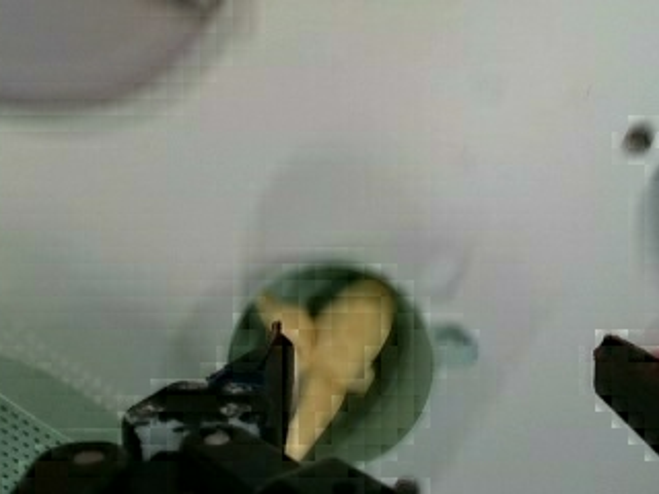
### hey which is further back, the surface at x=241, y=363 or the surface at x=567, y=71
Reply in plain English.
It's the surface at x=567, y=71.

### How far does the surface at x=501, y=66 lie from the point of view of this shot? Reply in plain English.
The camera is 0.41m from the surface at x=501, y=66.

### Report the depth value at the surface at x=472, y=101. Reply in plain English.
It's 0.41m away.

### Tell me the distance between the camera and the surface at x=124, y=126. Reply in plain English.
Close to 0.41m.

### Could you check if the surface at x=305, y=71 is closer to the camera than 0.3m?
Nope

